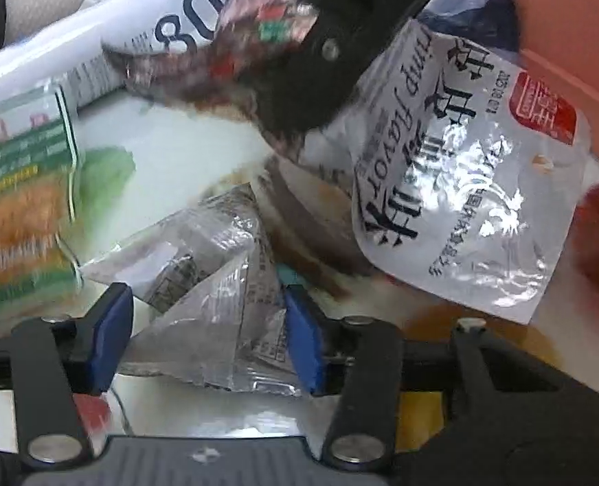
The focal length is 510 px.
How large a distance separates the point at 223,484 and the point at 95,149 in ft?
0.792

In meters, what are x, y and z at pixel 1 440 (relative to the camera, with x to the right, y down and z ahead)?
(-0.101, 0.074, 0.151)

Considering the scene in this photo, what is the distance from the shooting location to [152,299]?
134 millimetres

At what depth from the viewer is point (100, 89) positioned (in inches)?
11.01

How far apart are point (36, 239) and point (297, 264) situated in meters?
0.111

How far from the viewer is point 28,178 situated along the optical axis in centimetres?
22.5

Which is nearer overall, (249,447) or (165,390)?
(249,447)

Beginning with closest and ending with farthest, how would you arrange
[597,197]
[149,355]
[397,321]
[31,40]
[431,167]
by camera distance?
[149,355]
[431,167]
[397,321]
[597,197]
[31,40]

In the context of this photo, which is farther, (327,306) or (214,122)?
(214,122)

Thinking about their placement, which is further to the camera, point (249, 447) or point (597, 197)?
point (597, 197)

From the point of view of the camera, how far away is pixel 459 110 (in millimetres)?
154

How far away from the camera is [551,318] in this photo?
171mm

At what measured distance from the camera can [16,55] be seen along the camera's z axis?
0.244 m

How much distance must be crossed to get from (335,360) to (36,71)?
0.237 metres

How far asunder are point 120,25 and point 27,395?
0.832 ft

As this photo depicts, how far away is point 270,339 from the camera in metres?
0.141

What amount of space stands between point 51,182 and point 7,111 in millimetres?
58

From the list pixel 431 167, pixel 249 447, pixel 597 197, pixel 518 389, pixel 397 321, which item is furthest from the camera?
pixel 597 197

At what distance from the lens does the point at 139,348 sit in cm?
13.1

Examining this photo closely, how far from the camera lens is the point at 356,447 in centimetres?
6.7

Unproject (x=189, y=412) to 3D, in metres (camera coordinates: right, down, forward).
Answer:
(-0.034, 0.056, 0.160)

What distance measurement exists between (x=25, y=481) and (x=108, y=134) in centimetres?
24.8

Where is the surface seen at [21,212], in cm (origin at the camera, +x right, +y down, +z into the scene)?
(-12.6, -1.2, 21.1)
